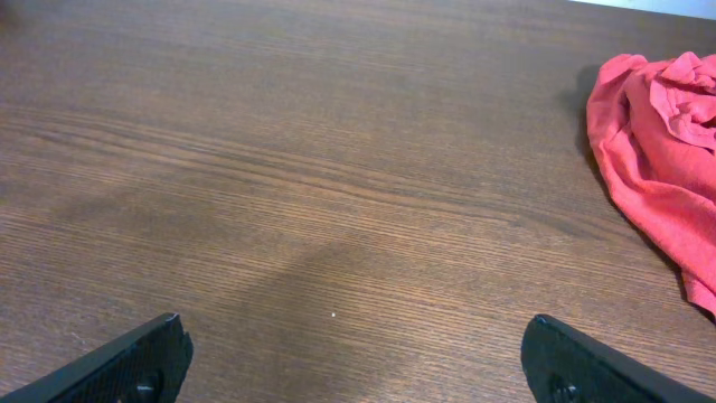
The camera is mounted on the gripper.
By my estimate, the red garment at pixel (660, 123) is 264mm from the camera.
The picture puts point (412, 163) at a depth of 291mm.
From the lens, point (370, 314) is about 213mm away.
